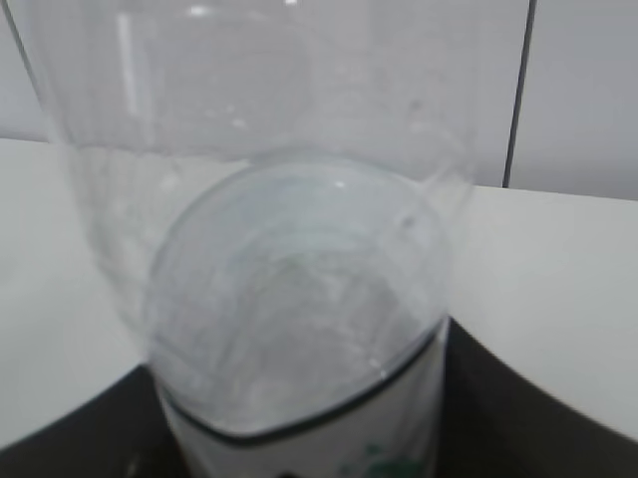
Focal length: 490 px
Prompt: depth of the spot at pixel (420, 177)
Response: About 33.6 cm

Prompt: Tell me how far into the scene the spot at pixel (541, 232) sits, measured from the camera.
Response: About 29.5 cm

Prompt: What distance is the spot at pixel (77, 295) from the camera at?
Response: About 28.8 cm

